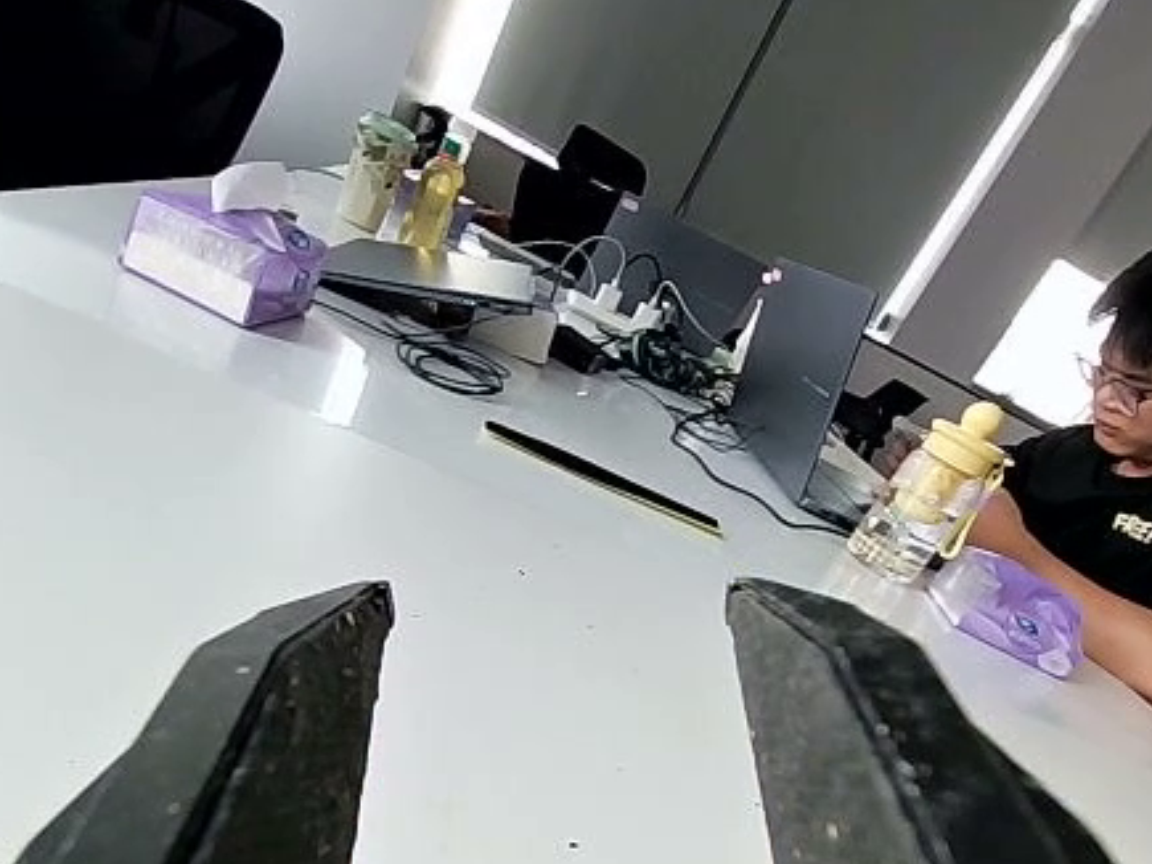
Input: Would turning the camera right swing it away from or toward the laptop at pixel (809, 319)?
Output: toward
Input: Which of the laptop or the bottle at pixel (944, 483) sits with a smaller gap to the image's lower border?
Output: the bottle
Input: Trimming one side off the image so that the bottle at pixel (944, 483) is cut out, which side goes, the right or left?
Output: right
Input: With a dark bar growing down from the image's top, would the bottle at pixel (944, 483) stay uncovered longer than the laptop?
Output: yes
